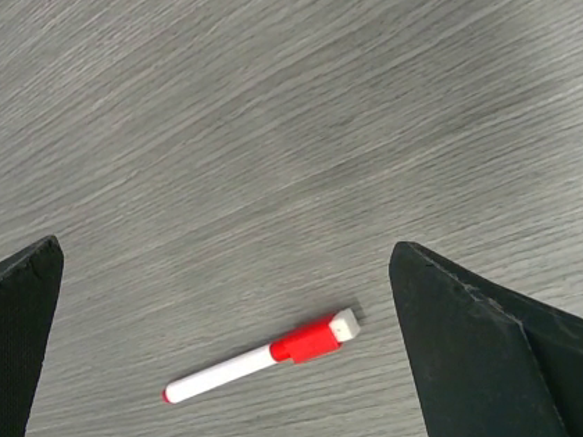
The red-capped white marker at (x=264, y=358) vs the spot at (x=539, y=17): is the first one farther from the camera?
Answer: yep
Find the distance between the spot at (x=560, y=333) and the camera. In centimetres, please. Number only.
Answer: 8.8
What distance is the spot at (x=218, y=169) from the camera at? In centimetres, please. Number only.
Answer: 24.5
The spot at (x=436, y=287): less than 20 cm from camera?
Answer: yep
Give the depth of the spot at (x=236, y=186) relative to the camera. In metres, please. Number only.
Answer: 0.244
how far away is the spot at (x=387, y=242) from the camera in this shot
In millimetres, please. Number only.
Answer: 225
